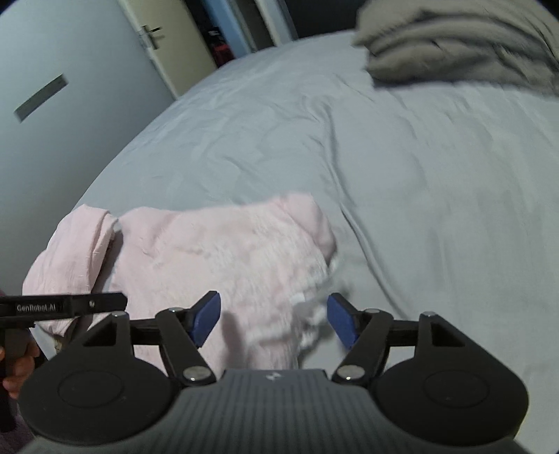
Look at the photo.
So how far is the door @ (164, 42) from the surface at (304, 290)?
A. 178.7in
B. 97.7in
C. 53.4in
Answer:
B. 97.7in
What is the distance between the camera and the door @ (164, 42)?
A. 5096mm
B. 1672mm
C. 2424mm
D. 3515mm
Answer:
B. 1672mm
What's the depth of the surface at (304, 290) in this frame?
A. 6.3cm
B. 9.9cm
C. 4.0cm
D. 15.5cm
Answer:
D. 15.5cm
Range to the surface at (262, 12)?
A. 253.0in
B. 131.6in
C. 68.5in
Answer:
C. 68.5in
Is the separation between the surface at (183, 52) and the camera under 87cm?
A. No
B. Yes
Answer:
A. No
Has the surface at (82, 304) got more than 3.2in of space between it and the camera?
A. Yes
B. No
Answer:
A. Yes
